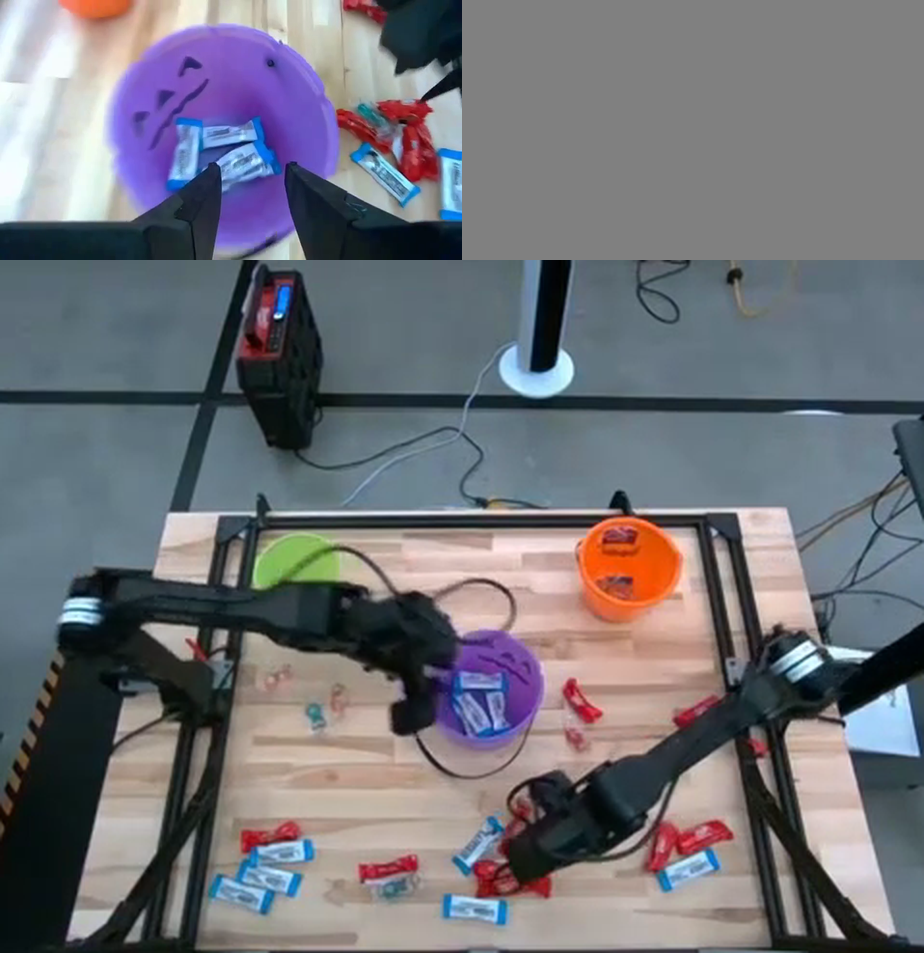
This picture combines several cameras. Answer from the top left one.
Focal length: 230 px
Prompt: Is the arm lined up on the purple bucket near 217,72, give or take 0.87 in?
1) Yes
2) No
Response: 2) No

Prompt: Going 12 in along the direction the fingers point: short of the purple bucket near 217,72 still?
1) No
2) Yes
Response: 1) No

